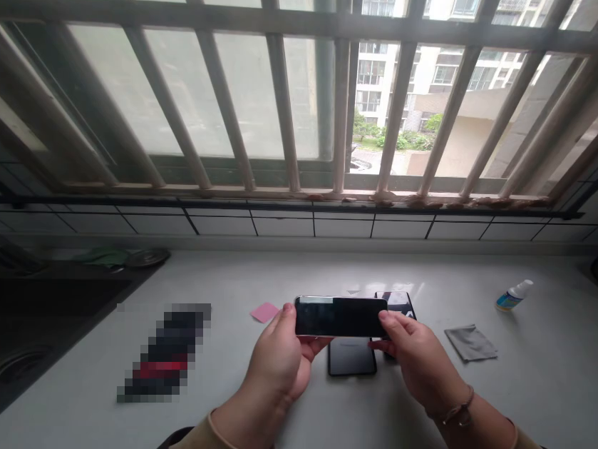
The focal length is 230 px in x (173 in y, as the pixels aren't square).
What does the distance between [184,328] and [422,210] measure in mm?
567

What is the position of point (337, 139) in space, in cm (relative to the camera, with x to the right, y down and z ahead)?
(7.7, -22.1, 44.2)

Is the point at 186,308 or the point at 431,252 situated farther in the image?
the point at 431,252

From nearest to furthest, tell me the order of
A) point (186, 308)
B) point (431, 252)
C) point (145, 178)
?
point (186, 308)
point (431, 252)
point (145, 178)

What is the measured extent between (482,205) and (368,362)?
0.498 m

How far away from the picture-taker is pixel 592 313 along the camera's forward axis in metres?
0.360

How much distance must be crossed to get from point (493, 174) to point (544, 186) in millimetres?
218

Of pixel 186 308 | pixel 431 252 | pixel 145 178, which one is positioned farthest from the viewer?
pixel 145 178

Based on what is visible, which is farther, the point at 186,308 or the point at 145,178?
the point at 145,178

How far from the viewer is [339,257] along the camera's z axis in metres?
0.595

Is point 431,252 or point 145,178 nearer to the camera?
point 431,252

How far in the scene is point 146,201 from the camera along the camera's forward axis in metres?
0.619

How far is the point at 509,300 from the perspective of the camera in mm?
372

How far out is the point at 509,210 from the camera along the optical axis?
465 millimetres

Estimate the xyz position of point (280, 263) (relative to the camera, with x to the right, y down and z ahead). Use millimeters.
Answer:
(-44, 139, 632)

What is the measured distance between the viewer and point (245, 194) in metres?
0.569

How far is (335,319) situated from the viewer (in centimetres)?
60.4

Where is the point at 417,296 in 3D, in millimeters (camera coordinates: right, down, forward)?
(257, 212, 454)

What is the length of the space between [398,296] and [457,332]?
13.4 cm

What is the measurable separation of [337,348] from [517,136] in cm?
84.1

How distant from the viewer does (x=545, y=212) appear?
0.450m

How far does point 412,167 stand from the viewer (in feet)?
17.135

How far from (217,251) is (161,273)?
14.1 centimetres
